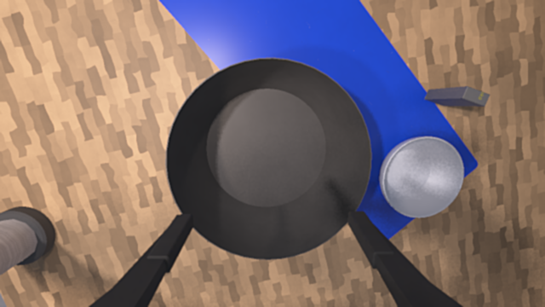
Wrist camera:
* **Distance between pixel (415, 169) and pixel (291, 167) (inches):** 8.2 inches
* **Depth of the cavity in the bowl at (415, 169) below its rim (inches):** 1.6 inches
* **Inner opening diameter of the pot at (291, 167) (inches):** 9.5 inches
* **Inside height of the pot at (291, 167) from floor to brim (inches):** 4.3 inches
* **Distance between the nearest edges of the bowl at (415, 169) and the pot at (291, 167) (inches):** 2.4 inches
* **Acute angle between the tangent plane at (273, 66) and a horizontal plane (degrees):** 82 degrees
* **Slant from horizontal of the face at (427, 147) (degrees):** 48 degrees
